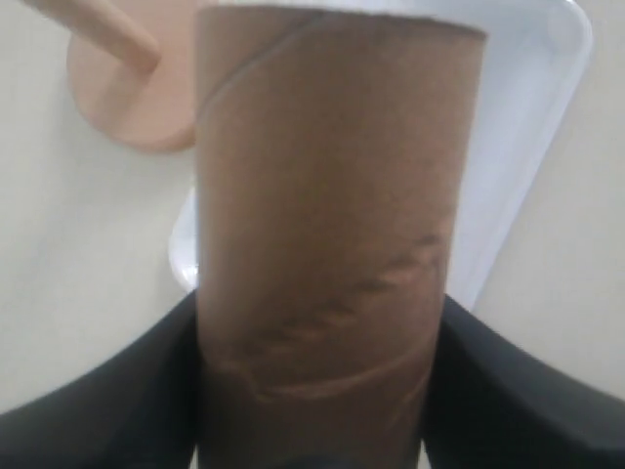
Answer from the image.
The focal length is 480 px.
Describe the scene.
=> A brown cardboard tube fills the middle of the view, close to the camera, with dark gripper fingers on either side of it. Behind it, a white tray with rounded corners lies on a pale surface. At the upper left is a peach-coloured round base with a rod rising from it.
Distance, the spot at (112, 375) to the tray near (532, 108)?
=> 28.0 cm
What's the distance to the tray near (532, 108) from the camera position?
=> 28.9 cm
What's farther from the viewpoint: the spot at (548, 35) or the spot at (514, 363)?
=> the spot at (548, 35)
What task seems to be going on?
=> Moving a cardboard tube
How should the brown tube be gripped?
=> Hold it gently around its sides so the cardboard isn't crushed.
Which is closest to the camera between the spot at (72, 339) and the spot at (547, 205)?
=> the spot at (547, 205)
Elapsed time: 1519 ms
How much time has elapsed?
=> The elapsed time is 1519 ms.
